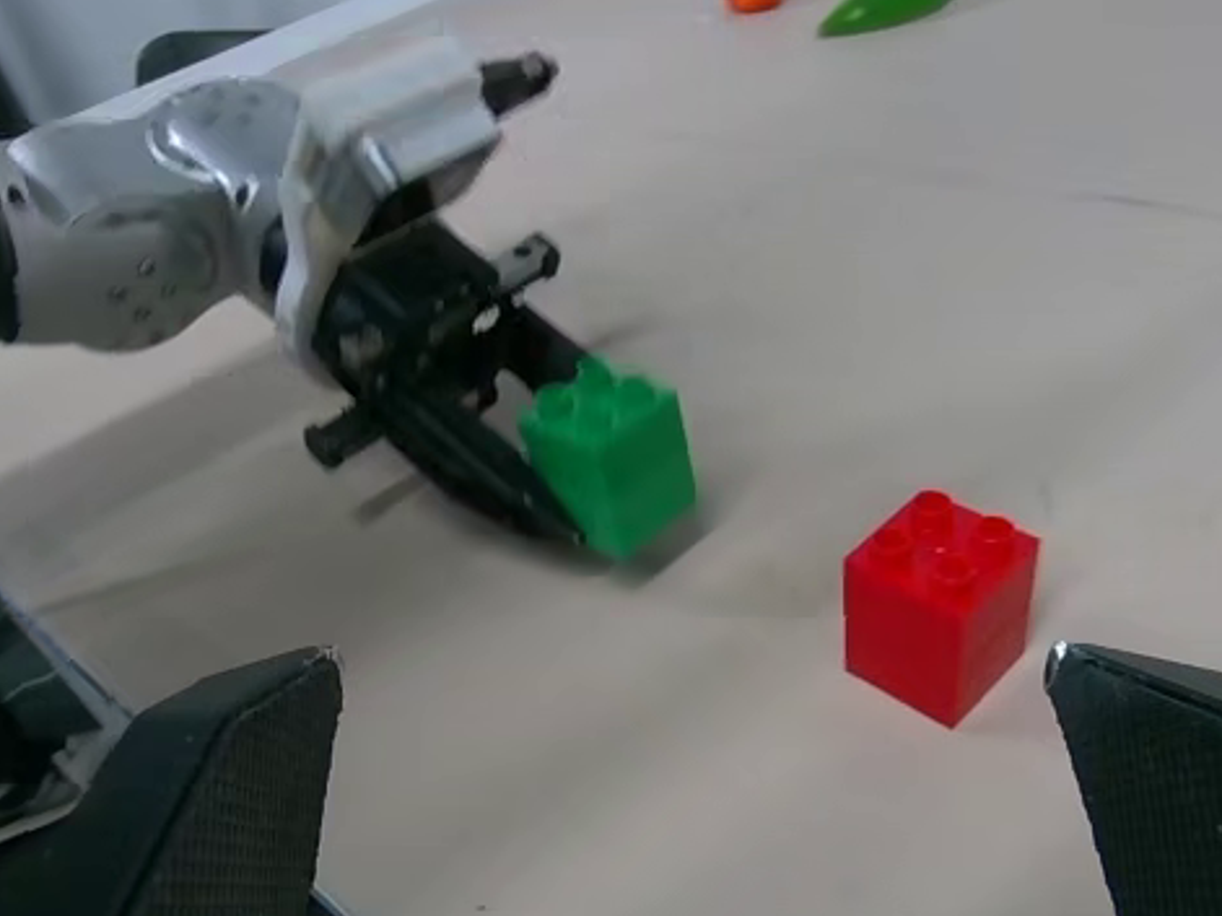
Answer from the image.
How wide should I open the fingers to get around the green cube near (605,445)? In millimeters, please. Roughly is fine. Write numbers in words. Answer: thirty-eight millimetres
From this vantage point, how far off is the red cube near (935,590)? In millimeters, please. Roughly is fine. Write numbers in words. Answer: two hundred thirteen millimetres
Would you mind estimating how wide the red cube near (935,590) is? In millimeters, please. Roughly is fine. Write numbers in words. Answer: forty-five millimetres
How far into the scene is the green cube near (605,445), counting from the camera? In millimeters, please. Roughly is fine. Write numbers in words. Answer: two hundred forty-eight millimetres
